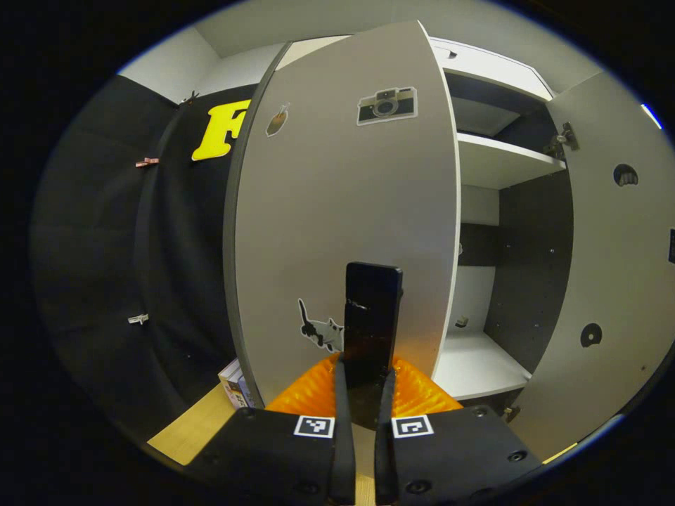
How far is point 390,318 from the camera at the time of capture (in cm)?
10.5

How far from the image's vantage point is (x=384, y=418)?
0.223 feet

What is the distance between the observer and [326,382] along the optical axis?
102mm

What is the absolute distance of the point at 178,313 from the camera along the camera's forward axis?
65.1cm

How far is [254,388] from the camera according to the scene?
195 millimetres

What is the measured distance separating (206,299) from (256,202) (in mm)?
604

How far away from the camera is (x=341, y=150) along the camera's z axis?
0.146m

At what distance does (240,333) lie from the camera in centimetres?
19.8

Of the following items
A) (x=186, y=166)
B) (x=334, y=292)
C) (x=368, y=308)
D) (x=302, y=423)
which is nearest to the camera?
(x=302, y=423)

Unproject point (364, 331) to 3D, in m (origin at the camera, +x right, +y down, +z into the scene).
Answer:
(0.013, 0.046, 0.111)

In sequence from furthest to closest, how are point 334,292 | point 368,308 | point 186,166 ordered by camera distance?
point 186,166, point 334,292, point 368,308

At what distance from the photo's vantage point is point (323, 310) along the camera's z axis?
16.4cm

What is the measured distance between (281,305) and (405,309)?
3.93 inches

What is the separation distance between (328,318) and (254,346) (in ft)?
0.313

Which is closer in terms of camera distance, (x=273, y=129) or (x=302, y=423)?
(x=302, y=423)

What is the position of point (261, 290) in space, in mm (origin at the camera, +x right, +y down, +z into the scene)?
(-66, 36, 187)

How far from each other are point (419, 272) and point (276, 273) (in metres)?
0.109

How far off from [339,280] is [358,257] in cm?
2.4

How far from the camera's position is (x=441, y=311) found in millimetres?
134

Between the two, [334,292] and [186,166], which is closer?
[334,292]

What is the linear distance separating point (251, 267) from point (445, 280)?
0.501 feet

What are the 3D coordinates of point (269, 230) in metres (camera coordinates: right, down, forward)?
(-0.054, -0.020, 0.173)

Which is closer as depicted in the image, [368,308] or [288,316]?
[368,308]
